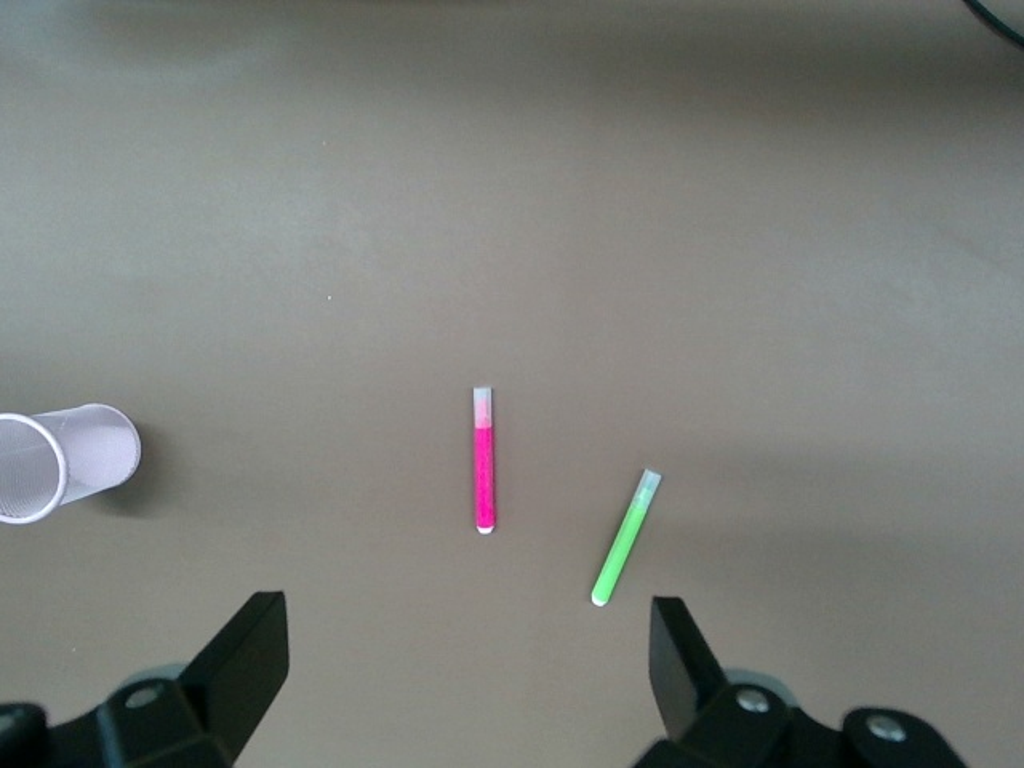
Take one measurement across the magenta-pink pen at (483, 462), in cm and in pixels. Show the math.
Physical size ~ 13.2 cm
Endpoints: (482, 387), (485, 533)
Apparent size = sqrt((485 - 482)**2 + (533 - 387)**2) = 146 px
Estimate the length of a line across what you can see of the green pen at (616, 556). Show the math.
Physical size ~ 13.0 cm
Endpoints: (597, 603), (653, 472)
Apparent size = sqrt((653 - 597)**2 + (603 - 472)**2) = 142 px
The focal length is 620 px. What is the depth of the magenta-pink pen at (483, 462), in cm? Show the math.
Distance = focal length * physical size / apparent size = 620 * 13.2 / 146 = 56.1 cm
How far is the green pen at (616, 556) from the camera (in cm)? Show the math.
Distance = focal length * physical size / apparent size = 620 * 13.0 / 142 = 56.8 cm
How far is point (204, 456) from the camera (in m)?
0.58
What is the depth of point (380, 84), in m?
0.54
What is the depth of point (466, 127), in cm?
53.9
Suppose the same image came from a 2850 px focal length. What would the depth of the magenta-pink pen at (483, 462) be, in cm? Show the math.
Distance = focal length * physical size / apparent size = 2850 * 13.2 / 146 = 257.7 cm
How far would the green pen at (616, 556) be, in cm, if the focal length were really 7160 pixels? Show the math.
Distance = focal length * physical size / apparent size = 7160 * 13.0 / 142 = 655.5 cm
